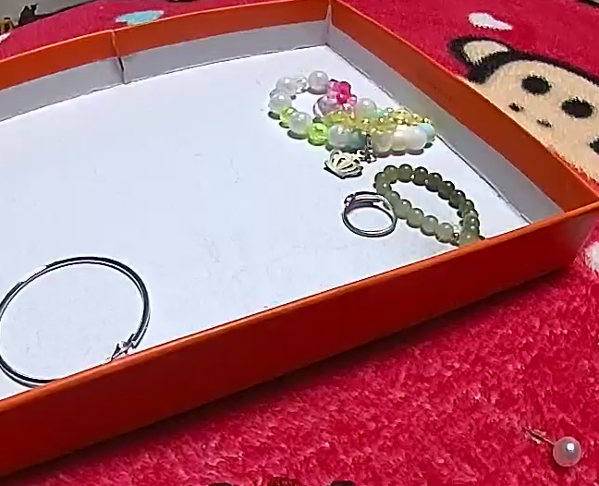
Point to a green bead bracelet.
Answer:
(432, 204)

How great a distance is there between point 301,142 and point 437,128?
0.198 ft

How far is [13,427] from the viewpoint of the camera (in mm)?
109

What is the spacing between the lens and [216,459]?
5.13 inches

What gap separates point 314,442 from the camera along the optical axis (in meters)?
0.135

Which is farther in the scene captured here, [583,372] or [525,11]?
[525,11]

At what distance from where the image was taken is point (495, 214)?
0.664 ft

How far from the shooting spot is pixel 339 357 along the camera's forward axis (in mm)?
155

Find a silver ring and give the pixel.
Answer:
(369, 215)

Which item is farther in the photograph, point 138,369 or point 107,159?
point 107,159

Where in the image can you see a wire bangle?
(71,320)

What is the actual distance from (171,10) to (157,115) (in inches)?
6.12

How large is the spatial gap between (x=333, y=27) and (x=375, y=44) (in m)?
0.038

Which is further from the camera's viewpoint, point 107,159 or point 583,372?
point 107,159

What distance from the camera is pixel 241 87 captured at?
26.3cm

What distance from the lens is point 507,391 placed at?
147 mm

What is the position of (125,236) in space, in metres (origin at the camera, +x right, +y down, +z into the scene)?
(-0.058, -0.003, 0.185)

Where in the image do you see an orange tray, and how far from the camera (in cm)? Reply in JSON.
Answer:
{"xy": [136, 389], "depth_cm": 11.9}

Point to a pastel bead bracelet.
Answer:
[353,116]

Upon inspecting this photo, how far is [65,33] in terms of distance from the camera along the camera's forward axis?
0.338m

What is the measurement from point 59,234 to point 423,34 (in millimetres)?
246

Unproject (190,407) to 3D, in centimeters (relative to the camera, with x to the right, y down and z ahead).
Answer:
(-2.7, 4.1, 13.6)
